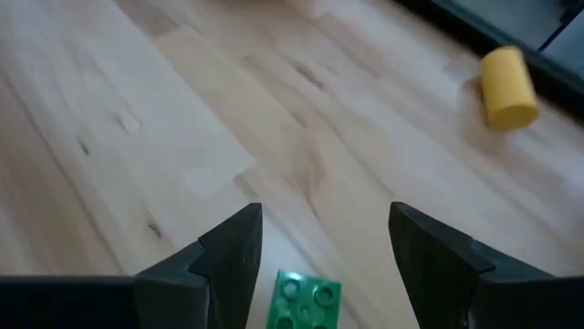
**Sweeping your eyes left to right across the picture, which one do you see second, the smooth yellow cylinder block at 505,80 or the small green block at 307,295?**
the smooth yellow cylinder block

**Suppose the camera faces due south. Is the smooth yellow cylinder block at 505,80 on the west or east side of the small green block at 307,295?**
west

